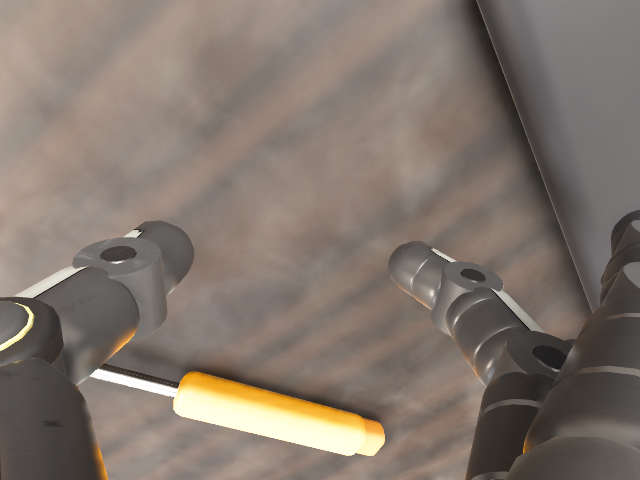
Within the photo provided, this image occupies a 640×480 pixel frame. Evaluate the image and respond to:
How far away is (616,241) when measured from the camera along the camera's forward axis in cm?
12.7

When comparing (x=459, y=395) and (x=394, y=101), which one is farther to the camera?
(x=459, y=395)

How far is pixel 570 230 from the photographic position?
19.1 cm

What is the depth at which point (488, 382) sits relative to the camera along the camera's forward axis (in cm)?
11.3

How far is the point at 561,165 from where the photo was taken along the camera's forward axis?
0.17 m

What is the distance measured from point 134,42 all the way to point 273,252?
0.373 ft

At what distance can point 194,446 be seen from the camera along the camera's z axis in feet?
0.92

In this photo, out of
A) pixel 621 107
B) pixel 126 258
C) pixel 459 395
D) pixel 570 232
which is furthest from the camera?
pixel 459 395

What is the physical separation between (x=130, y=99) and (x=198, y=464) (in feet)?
0.87

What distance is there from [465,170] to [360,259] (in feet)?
0.23

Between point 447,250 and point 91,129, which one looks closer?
point 91,129

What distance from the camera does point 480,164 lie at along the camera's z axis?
0.623 ft

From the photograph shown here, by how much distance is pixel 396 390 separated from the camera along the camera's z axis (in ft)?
0.86

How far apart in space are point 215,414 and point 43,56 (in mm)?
204

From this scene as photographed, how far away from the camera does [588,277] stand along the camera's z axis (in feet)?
0.67

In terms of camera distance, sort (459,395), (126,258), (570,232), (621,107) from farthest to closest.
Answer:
(459,395), (570,232), (621,107), (126,258)

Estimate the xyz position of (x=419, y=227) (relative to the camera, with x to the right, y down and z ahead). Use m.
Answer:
(0.054, -0.007, 0.205)

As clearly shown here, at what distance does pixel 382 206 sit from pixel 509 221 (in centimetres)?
7.1

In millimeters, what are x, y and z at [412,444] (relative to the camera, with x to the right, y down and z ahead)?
(71, 157, 293)

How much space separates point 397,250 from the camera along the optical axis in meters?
0.16

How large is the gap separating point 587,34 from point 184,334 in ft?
0.80

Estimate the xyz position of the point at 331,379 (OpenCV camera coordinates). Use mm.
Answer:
(8, 94, 255)

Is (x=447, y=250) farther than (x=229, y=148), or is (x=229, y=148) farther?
(x=447, y=250)
